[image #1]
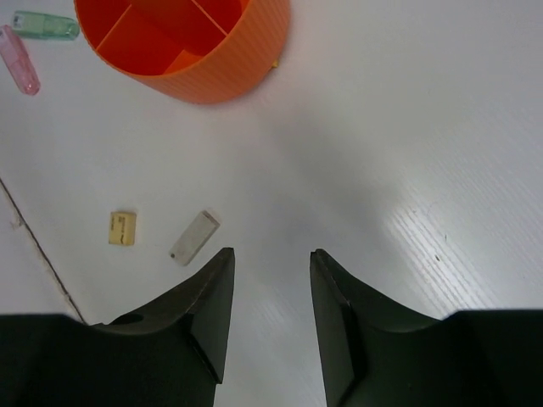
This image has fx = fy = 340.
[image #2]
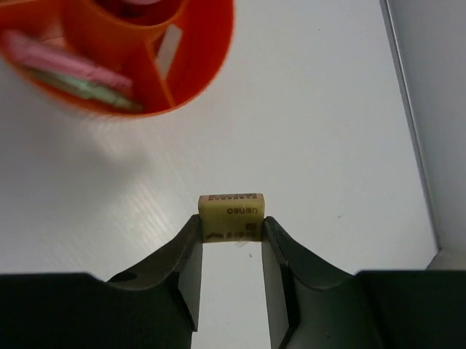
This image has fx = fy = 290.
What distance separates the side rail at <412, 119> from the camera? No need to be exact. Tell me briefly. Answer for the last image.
50 centimetres or so.
